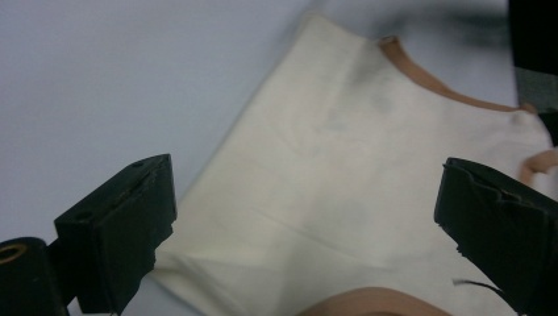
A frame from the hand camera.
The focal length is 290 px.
Estimate depth: the cream cloth near (342, 171). (Unit: cm)
20.1 centimetres

What distance is there between the spot at pixel (288, 262) and the cream cloth near (342, 171) in cm?
7.4 centimetres

how far the spot at pixel (365, 286) from the spot at pixel (259, 50)
(Unit: cm)
21.6 centimetres

